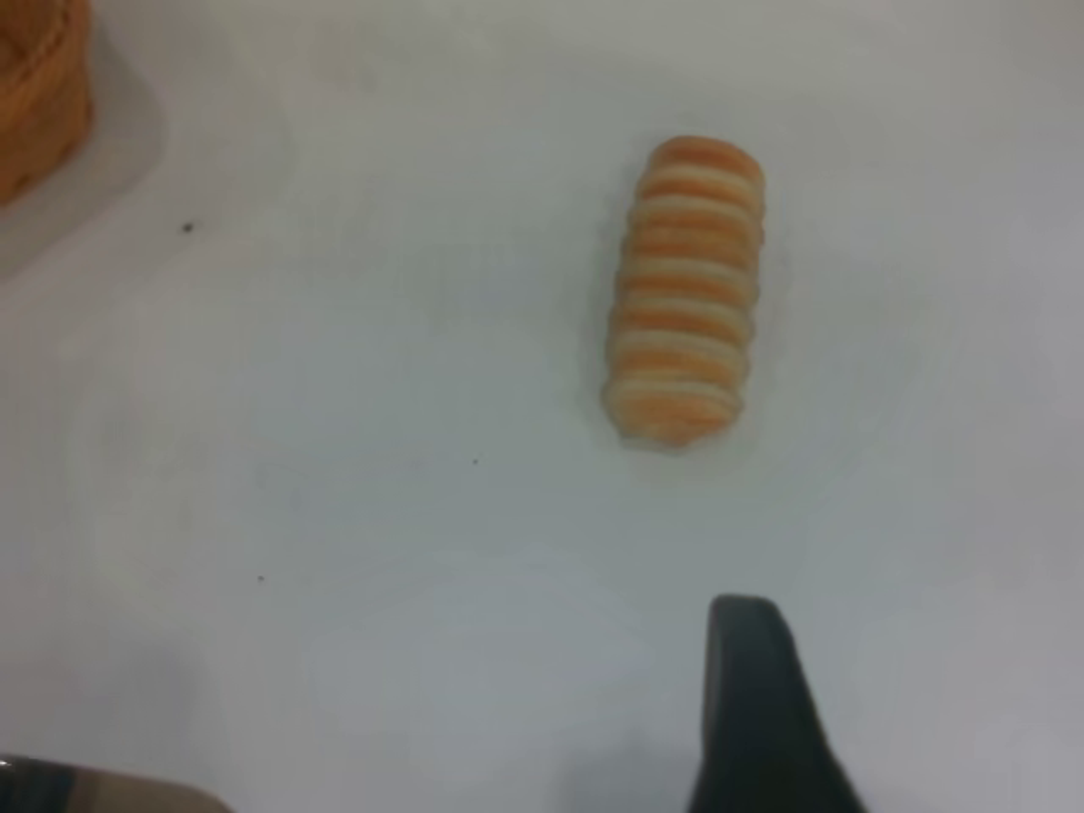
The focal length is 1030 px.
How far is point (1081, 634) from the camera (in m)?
0.440
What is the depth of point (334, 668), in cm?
42.6
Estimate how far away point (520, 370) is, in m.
0.468
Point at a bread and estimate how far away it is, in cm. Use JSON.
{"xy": [686, 280], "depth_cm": 44.0}
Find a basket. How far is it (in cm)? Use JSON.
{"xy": [46, 110], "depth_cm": 45.9}
